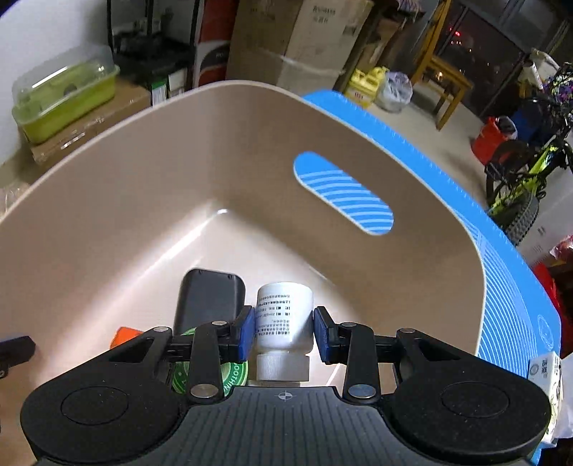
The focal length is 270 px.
Looking at point (327, 44) and point (185, 246), the camera sits closer to point (185, 246).
The depth of point (465, 117) minus the depth of point (110, 119) comes out to 132.7 cm.
Given point (294, 154) and point (277, 261), the farther one from the lens is point (277, 261).
